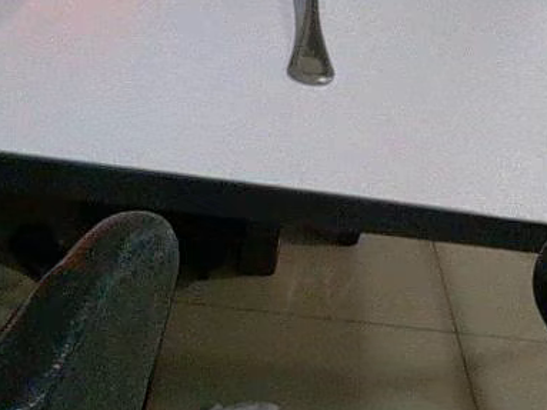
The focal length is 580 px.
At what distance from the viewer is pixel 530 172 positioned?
23.2 cm

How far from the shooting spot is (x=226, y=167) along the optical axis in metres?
0.210

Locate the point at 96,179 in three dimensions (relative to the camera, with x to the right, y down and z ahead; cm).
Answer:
(-6.0, -0.9, 20.4)

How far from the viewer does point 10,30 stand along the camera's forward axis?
267 millimetres

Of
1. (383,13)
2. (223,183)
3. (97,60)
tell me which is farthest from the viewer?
(383,13)

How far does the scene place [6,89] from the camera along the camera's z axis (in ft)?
0.760

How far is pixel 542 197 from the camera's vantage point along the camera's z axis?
0.221 metres

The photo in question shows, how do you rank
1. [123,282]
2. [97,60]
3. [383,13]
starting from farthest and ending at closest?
[383,13] → [97,60] → [123,282]

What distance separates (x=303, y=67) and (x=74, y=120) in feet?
0.348

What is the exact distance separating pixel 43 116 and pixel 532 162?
19.6 centimetres

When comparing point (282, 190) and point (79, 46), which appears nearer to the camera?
point (282, 190)

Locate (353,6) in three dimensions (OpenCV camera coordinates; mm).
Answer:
(49, -119, 346)

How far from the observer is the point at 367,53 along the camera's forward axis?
11.65 inches

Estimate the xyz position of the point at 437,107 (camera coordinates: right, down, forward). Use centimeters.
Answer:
(7.6, -4.5, 26.2)

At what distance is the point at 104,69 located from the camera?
25.1 cm

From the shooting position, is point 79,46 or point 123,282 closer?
point 123,282

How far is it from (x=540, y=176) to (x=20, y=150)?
199 mm

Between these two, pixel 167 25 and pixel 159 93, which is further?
pixel 167 25

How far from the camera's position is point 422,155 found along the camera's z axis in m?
0.232

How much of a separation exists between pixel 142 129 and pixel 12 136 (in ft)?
0.145

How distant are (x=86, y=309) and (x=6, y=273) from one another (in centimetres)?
80.1

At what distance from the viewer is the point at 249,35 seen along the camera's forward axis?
29.3 cm

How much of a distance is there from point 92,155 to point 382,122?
0.118 m
